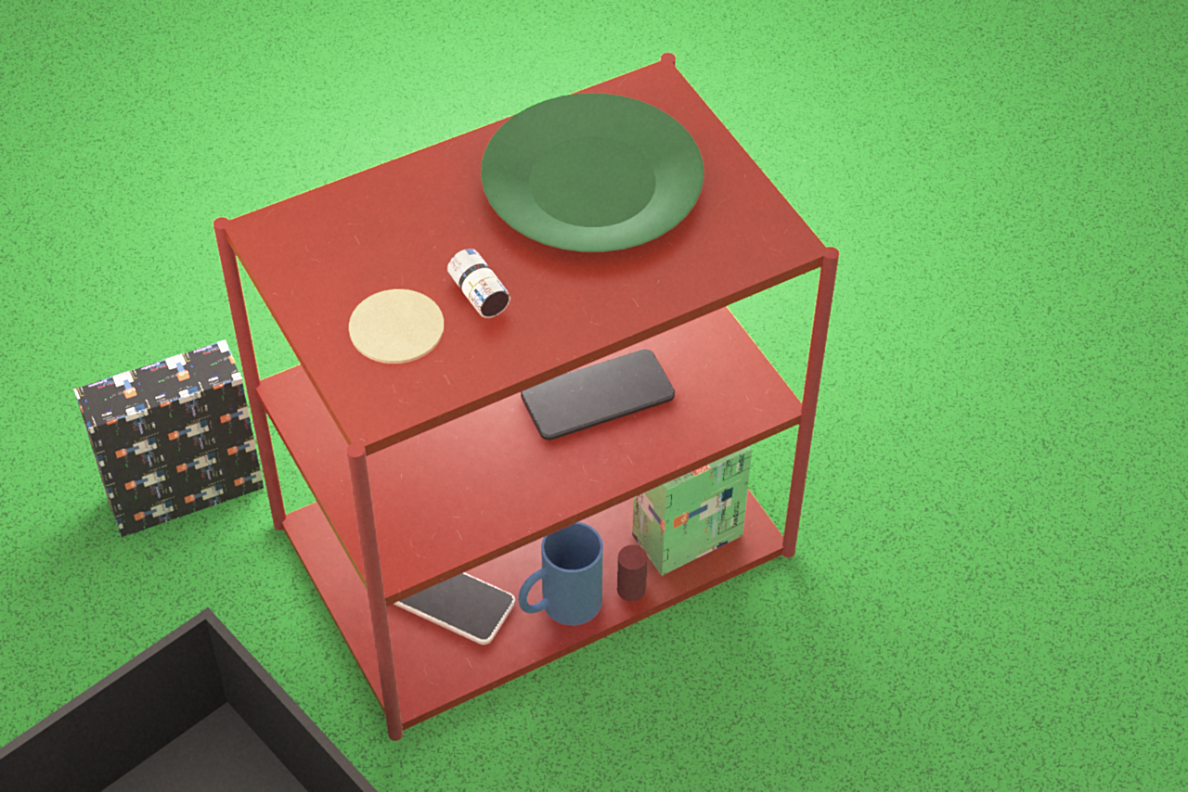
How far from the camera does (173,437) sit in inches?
88.88

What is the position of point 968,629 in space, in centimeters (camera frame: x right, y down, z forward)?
(41.7, 26.0, 228.0)

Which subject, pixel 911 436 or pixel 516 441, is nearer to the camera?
pixel 516 441

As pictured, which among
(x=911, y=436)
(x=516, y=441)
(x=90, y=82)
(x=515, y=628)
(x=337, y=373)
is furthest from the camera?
(x=90, y=82)

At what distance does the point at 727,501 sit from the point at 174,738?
2.130 feet

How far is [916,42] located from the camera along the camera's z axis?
9.471 feet

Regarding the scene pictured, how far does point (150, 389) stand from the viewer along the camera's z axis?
2.224 meters

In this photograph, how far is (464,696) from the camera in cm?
220.7

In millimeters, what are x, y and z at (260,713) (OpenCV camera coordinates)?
(-346, 330, 2121)

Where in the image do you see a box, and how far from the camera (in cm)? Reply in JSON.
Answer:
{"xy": [172, 437], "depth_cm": 225.7}

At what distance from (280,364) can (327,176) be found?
32.4 cm

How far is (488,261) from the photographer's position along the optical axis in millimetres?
1938

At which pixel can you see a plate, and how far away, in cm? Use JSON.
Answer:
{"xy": [592, 172], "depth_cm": 200.7}

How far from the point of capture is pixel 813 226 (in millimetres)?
2662

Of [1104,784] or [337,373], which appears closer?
[337,373]

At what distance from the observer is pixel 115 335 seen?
2539mm

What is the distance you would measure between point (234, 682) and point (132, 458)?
291mm

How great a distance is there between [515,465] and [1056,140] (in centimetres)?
106.0

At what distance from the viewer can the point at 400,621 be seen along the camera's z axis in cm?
226.3
